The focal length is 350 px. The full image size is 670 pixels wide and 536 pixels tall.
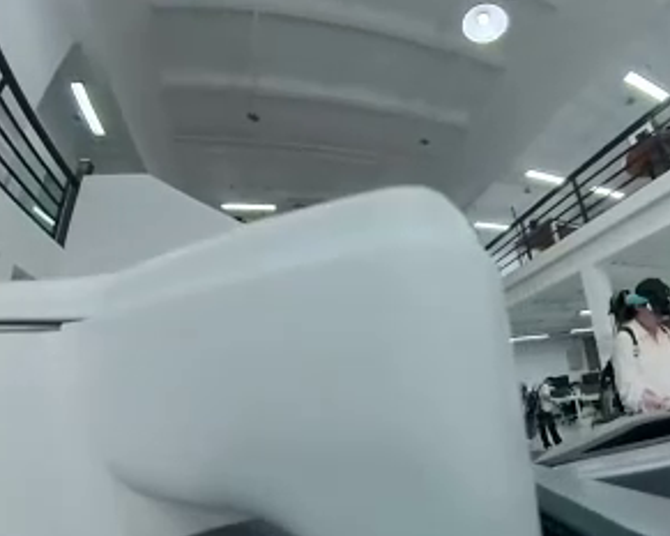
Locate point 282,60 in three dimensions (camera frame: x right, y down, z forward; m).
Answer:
(-0.745, -2.375, 4.040)

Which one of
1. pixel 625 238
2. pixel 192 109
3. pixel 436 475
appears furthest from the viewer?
pixel 192 109

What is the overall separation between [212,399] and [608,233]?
12.673 feet

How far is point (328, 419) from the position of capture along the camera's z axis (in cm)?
6.2

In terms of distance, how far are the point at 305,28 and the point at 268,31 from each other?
405 millimetres

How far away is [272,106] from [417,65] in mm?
1928

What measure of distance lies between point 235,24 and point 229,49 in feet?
1.11

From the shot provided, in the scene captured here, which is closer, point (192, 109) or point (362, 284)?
point (362, 284)

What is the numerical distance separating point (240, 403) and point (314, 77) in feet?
15.56

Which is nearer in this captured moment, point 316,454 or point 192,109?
point 316,454

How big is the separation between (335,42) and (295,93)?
879 millimetres

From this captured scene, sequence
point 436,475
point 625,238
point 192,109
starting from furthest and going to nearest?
point 192,109 > point 625,238 > point 436,475

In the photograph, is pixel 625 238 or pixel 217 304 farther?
pixel 625 238

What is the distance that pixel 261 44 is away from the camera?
3.87 m

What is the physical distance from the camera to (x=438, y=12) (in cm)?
317.8

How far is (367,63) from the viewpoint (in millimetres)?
3921

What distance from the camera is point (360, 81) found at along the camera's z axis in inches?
164.45

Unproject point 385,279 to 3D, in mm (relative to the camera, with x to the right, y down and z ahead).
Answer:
(9, 2, 62)

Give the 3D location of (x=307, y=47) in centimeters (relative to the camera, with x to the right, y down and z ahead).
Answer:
(-45.7, -245.2, 383.1)

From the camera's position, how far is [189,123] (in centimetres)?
493.5

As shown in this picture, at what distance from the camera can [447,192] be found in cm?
574.2

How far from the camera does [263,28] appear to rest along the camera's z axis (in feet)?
12.06

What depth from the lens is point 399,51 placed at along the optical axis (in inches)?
145.97
